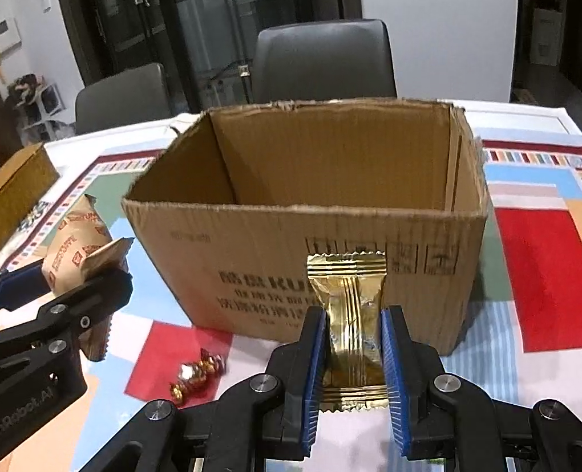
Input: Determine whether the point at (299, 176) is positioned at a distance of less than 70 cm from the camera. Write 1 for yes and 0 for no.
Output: 1
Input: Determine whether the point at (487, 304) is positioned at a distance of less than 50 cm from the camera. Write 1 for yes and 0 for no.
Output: 1
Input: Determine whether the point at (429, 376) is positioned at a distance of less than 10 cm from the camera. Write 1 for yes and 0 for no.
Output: 1
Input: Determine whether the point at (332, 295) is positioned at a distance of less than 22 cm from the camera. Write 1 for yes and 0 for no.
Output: 1
